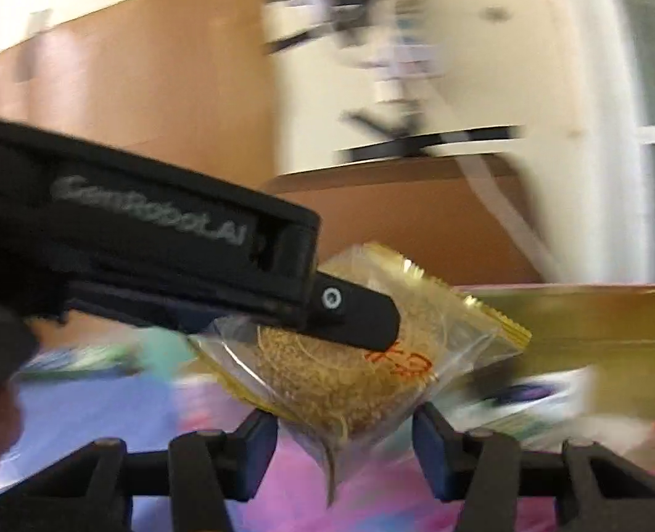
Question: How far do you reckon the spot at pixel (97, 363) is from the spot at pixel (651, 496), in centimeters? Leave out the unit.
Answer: 62.7

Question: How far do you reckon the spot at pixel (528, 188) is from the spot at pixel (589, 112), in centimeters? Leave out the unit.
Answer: 14.7

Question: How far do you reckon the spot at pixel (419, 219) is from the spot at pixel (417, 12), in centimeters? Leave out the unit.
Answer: 28.0

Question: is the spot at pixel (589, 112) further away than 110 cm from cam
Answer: No.

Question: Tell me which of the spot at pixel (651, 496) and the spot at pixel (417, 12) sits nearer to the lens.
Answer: spot at pixel (651, 496)

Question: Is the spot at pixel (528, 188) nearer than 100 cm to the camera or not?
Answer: Yes.

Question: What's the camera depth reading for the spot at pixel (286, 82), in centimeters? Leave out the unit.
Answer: 58.9

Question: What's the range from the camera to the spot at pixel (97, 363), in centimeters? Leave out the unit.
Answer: 55.7

